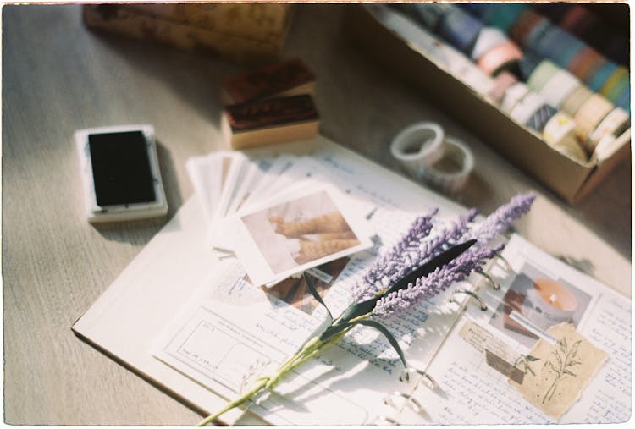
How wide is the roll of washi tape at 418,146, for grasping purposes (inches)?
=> 1.4
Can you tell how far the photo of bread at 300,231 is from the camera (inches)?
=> 23.6
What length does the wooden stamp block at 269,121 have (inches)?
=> 2.5
